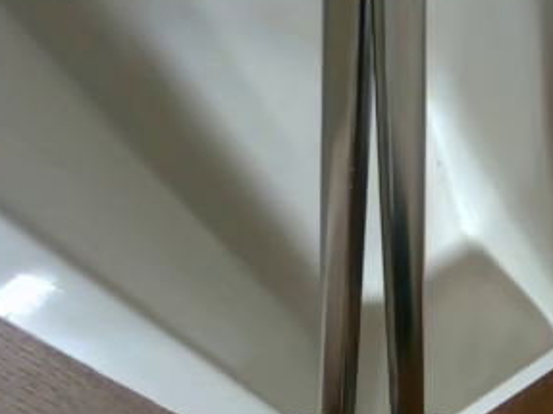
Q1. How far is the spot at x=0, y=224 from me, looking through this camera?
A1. Depth: 10 cm.

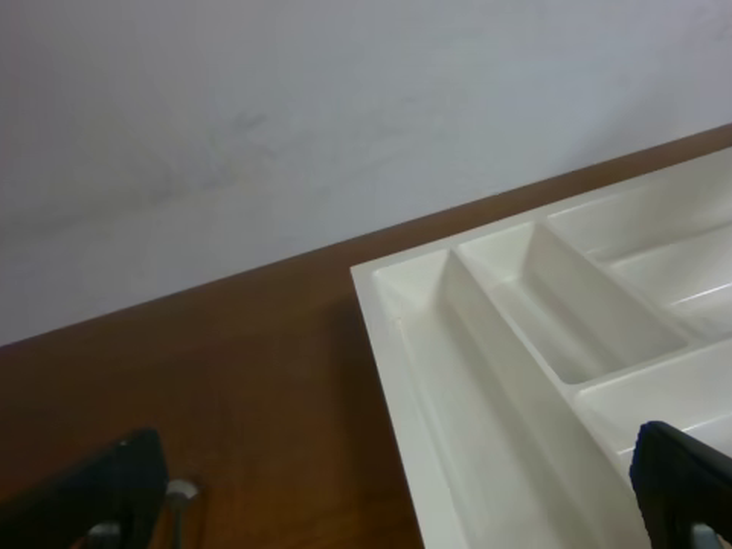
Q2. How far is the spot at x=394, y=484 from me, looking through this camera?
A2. Depth: 30 cm.

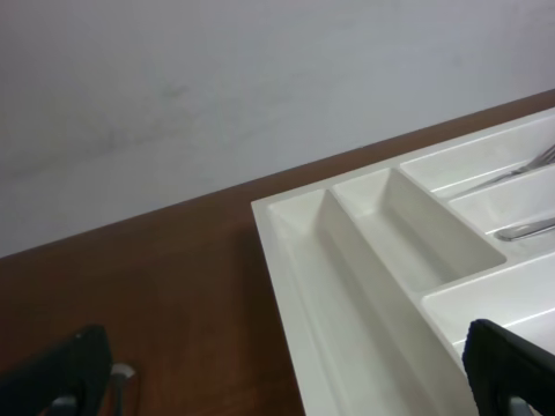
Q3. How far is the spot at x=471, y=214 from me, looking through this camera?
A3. Depth: 36 cm.

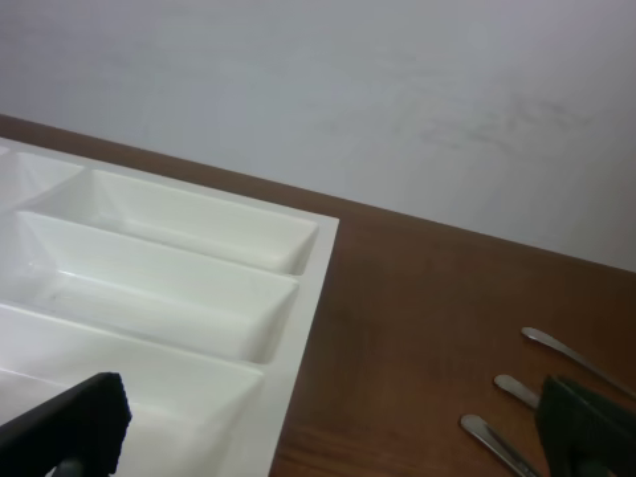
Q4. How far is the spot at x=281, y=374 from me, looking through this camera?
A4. Depth: 25 cm.

